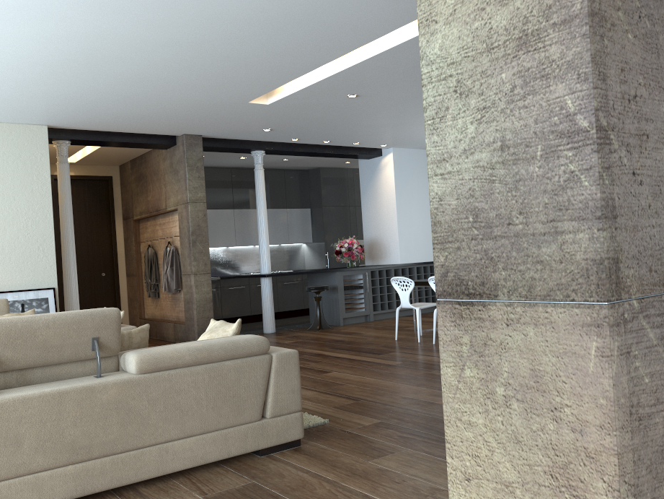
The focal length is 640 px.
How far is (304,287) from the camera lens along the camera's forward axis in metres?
12.8

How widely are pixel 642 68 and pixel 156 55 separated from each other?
4.94 m

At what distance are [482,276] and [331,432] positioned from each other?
2.82 metres

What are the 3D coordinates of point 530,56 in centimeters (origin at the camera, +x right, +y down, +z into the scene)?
(45, -44, 145)

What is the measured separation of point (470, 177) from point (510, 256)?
0.76ft

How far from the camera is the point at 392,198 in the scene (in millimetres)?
11343

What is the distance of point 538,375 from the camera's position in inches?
57.9

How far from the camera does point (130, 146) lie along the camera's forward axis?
920cm

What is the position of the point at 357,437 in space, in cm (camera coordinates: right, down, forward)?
(16, 118, 398)

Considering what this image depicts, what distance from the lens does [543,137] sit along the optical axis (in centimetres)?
143

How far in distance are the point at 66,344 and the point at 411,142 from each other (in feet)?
27.5

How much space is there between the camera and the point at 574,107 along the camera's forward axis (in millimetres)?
1364

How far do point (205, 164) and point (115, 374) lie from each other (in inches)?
347

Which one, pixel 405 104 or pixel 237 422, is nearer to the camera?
pixel 237 422

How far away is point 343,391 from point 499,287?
4.02 meters

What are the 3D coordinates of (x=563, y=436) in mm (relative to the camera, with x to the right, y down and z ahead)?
(520, 419, 1423)

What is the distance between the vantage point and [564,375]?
1.41 m

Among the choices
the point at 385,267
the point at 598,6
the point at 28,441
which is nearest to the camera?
the point at 598,6

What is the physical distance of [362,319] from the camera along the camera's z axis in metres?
10.9

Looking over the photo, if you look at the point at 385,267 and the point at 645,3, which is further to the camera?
the point at 385,267

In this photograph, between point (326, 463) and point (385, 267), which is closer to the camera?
point (326, 463)

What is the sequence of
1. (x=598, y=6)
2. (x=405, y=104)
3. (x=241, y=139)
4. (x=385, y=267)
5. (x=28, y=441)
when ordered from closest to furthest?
(x=598, y=6) < (x=28, y=441) < (x=405, y=104) < (x=241, y=139) < (x=385, y=267)

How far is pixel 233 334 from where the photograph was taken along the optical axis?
416 centimetres
